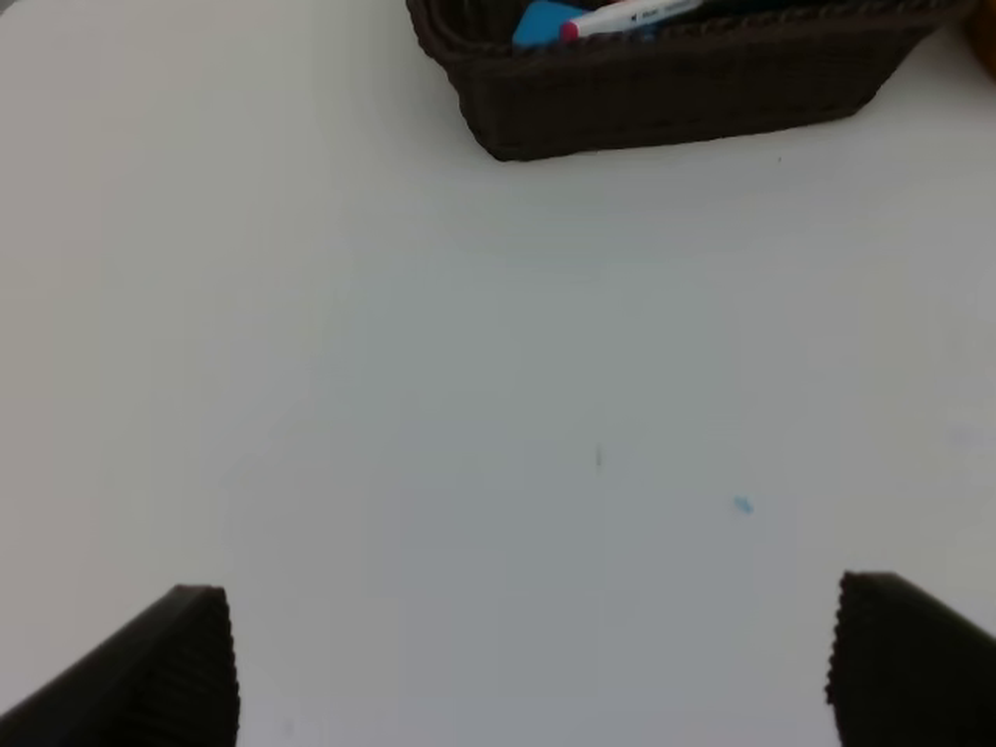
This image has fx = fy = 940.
1. the 3d offset from hand to the dark basket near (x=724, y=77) in hand frame
I need it in cm. A rough figure will do. Say it as you would aloud.
right eleven centimetres; up two centimetres; forward forty-two centimetres
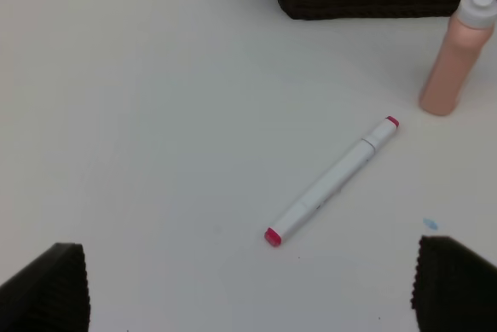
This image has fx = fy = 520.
2. the 3d offset from hand to the bottle near (x=471, y=24) in hand frame
I need it in cm. A rough figure will do. Say it as you would aloud.
right sixteen centimetres; up zero centimetres; forward twenty-five centimetres
